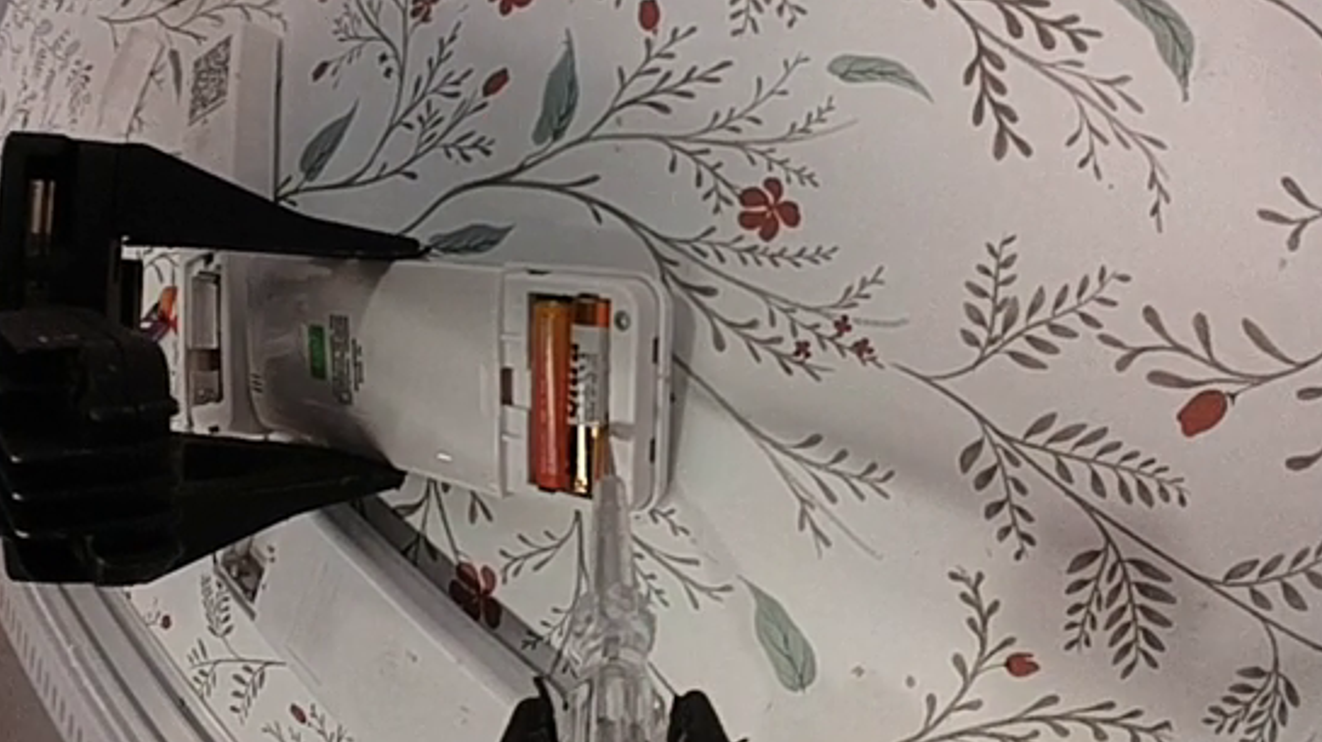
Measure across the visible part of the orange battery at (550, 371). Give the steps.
Physical size ≈ 4.3 cm
Edge pixels: (550, 299), (550, 488)
Size in the image = 488 - 299 = 189 px
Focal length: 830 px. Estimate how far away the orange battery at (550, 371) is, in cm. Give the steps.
Depth = focal length * physical size / size in the image = 830 * 4.3 / 189 = 18.9 cm
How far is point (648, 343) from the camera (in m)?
0.176
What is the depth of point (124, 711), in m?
0.298
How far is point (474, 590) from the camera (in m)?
0.208
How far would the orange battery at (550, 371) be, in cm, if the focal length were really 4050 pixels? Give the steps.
Depth = focal length * physical size / size in the image = 4050 * 4.3 / 189 = 92.1 cm
